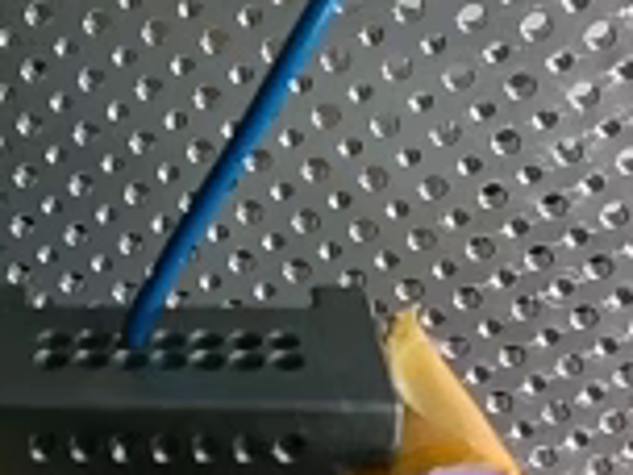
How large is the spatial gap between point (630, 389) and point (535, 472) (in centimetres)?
4.9

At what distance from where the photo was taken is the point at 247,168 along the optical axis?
0.433m

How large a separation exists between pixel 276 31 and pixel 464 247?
10.1 centimetres

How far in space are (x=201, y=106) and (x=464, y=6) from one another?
0.092m

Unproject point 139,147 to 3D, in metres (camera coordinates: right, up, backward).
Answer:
(-0.061, 0.031, -0.432)

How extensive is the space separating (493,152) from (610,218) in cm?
4.7

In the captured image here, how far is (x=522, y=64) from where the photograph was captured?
41.5cm

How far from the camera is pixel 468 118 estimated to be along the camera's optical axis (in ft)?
1.390

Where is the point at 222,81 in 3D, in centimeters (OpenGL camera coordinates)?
(-3.1, 5.2, -41.8)

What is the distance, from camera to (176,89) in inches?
16.51

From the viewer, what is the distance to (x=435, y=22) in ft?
1.341

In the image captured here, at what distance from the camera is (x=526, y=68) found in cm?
41.6

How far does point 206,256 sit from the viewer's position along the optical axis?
0.448 m

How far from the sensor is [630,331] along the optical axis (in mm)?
459

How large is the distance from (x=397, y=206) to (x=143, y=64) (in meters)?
0.101

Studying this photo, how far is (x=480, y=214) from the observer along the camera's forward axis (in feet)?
1.441

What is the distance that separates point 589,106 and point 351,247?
92 mm

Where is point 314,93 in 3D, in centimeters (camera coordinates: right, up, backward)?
(-0.1, 4.8, -42.0)
